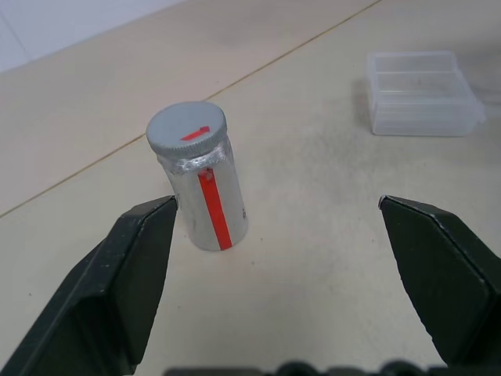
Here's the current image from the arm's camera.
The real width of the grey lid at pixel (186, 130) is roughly 0.048 meters.
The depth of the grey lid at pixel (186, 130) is 0.185 meters.
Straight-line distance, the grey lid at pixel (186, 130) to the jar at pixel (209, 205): 0.054 meters.
